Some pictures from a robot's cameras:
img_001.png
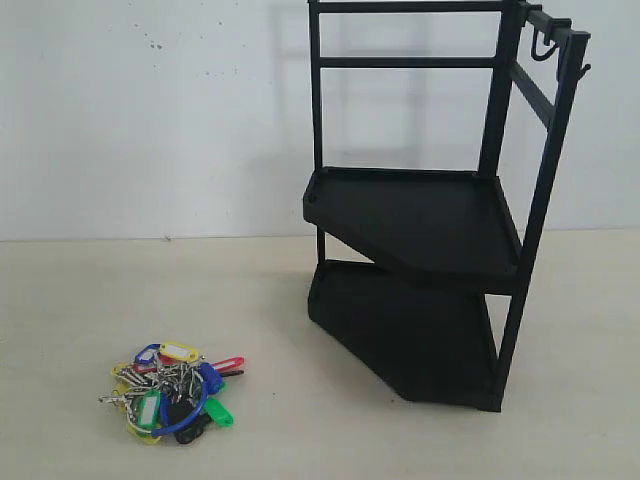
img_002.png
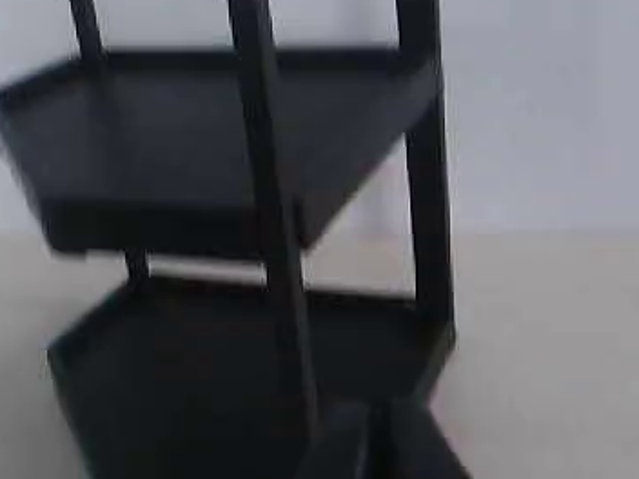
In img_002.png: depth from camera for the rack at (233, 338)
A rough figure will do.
57 cm.
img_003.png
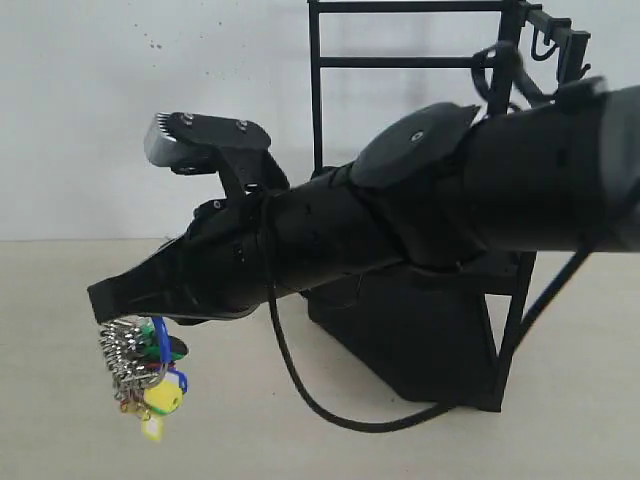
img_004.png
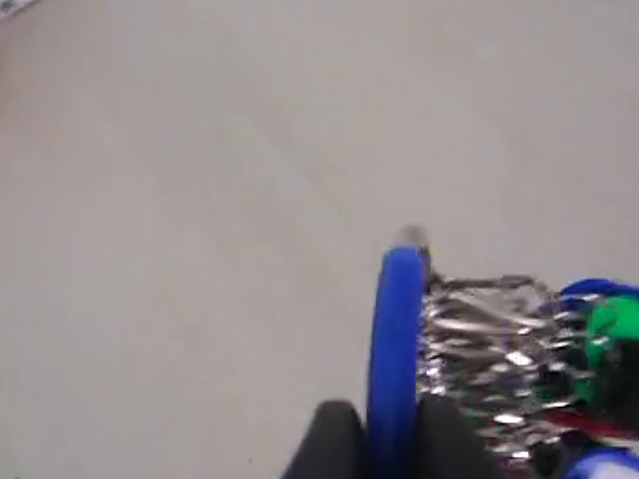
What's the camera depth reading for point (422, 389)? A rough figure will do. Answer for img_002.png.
50 cm.
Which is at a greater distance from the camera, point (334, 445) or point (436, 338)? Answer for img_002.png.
Point (436, 338).
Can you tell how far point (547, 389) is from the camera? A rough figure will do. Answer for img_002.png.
51 cm.
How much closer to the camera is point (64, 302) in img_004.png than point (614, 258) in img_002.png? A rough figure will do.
14 cm.
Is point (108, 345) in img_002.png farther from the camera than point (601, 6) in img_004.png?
Yes.
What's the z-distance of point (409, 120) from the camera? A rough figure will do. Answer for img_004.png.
49 cm.
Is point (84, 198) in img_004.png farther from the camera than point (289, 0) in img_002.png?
No.
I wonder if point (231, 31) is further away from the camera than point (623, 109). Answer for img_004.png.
Yes.
